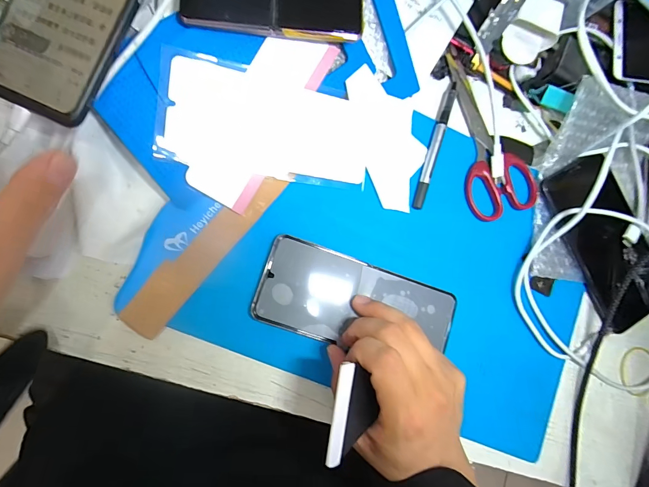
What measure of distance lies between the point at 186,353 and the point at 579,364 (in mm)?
341

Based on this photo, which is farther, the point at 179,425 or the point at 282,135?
the point at 179,425

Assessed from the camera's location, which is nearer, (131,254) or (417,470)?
(417,470)

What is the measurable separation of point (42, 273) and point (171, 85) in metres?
0.165

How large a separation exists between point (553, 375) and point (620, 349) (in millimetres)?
80

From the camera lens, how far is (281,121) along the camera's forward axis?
27.5 cm

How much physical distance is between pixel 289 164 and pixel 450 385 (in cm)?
20.0

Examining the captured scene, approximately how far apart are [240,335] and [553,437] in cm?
29.3

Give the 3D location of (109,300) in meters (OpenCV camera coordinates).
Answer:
(-0.162, 0.043, 0.265)

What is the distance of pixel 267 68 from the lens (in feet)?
0.869

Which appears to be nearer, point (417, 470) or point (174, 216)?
point (417, 470)

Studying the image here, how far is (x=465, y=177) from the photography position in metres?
0.324

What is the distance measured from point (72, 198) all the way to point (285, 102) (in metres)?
0.171

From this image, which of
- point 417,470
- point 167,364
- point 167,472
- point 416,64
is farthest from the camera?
point 167,472

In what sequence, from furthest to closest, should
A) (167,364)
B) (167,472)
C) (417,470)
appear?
1. (167,472)
2. (167,364)
3. (417,470)

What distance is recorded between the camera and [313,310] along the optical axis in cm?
27.7

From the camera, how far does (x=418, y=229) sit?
0.314m

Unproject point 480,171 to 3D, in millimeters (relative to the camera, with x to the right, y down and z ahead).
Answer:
(140, -65, 315)

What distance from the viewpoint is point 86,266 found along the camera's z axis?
0.861 feet

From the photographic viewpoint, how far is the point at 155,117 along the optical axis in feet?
0.811

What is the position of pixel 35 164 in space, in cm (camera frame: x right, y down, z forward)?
(-14.4, -4.0, 17.6)

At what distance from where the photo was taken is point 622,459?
32.7 cm

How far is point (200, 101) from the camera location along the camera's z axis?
0.255 m
